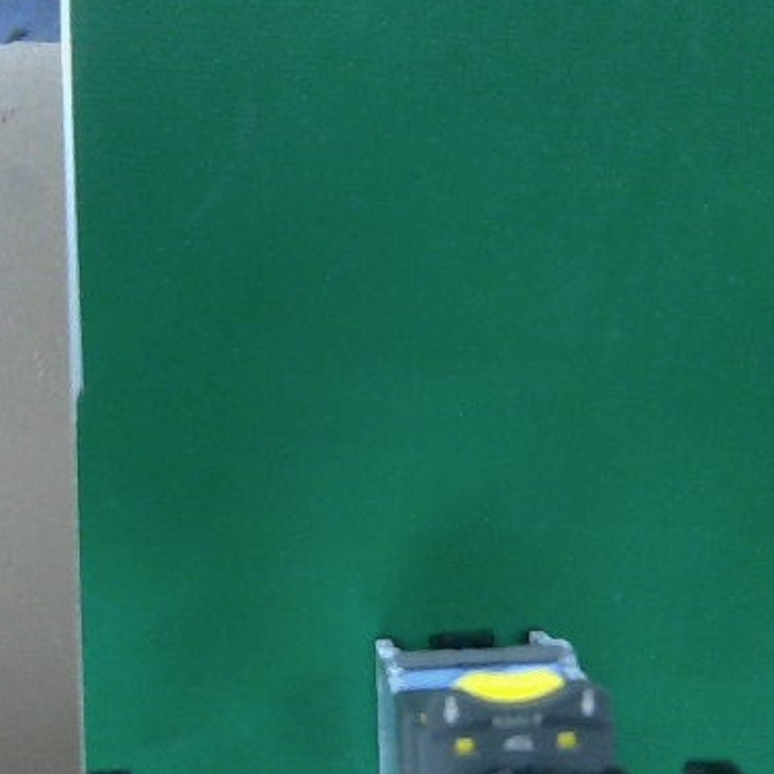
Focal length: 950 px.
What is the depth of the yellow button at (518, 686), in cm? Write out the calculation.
True size ≈ 1.5 cm
Edge pixels: (460, 690), (564, 683)
Size in the image = sqrt((564 - 460)^2 + (690 - 683)^2) = 104 px
Depth = focal length * true size / size in the image = 950 * 1.5 / 104 = 13.7 cm
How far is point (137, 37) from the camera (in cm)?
14.2
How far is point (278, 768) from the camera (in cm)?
16.0
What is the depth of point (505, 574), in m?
0.158
